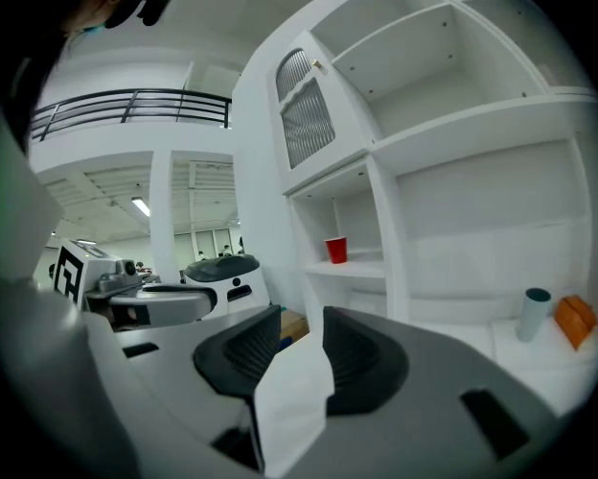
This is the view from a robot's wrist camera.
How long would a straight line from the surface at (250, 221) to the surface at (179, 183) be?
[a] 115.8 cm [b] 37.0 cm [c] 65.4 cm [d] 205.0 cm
d
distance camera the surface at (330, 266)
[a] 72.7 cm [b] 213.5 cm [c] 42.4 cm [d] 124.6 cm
c
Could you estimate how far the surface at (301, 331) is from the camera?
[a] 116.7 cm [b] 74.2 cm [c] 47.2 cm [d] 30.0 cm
b
